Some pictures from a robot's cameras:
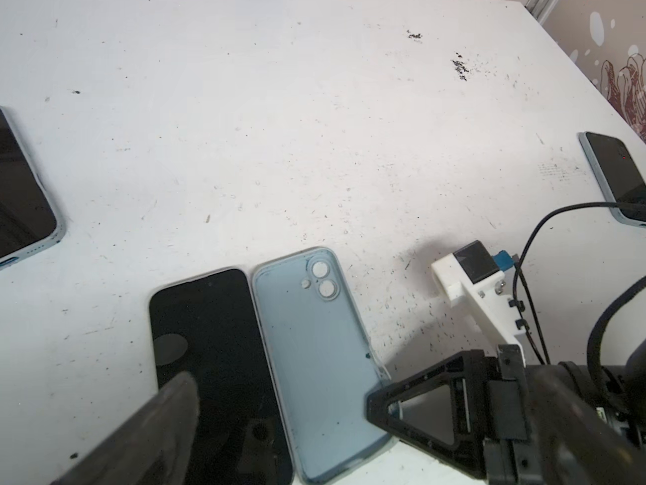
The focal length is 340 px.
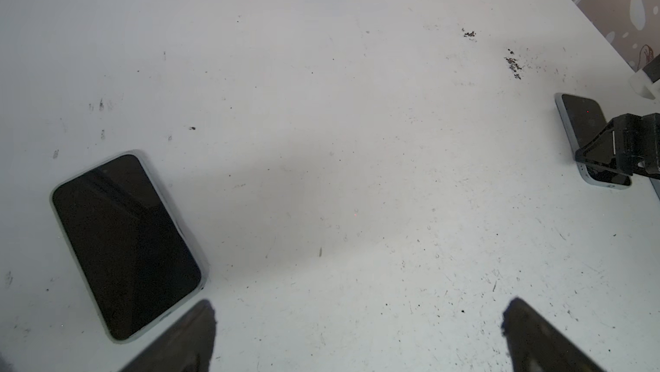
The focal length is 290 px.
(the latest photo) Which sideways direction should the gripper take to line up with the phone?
Left
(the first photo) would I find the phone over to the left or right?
Left
